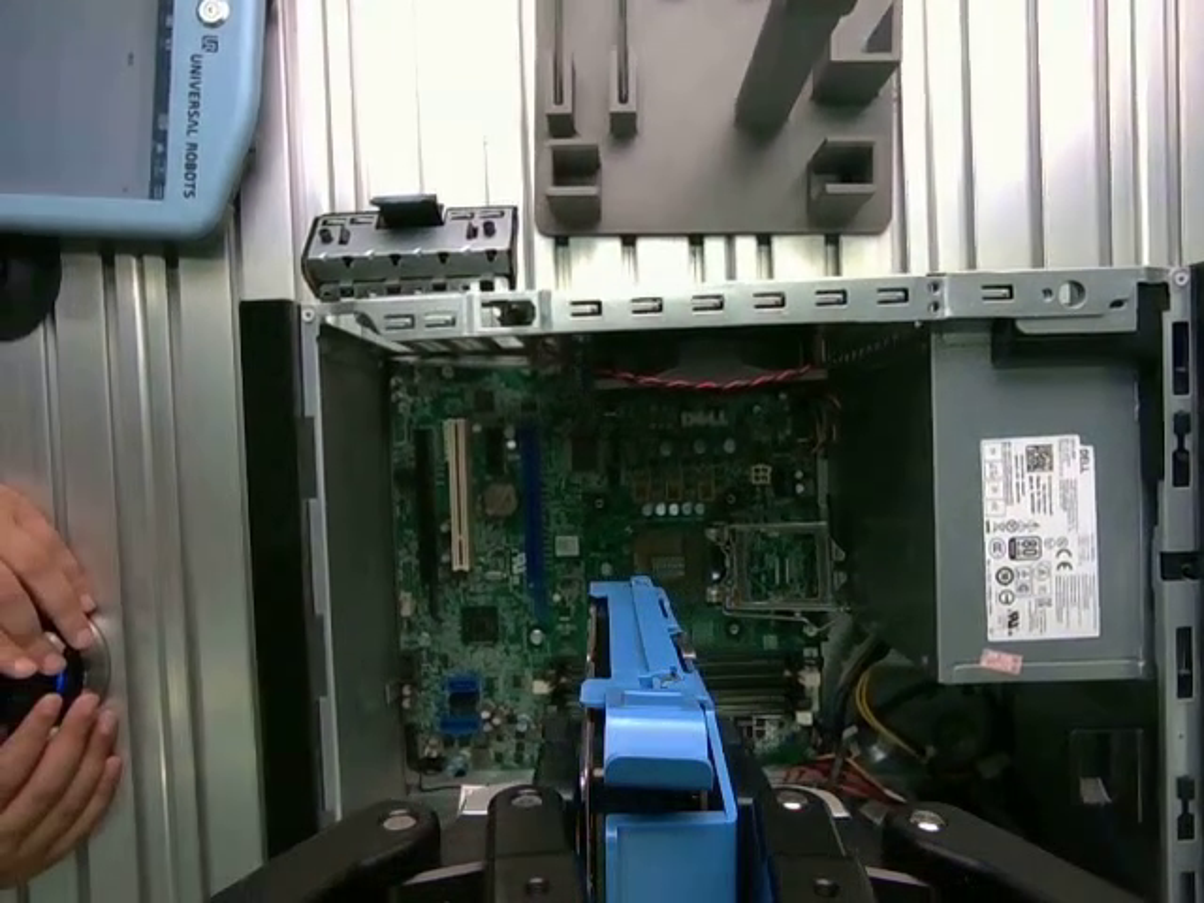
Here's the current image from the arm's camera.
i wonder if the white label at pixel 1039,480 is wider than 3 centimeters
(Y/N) Y
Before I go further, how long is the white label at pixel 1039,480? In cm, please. 7.6
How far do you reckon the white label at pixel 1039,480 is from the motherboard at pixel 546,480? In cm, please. 24.8
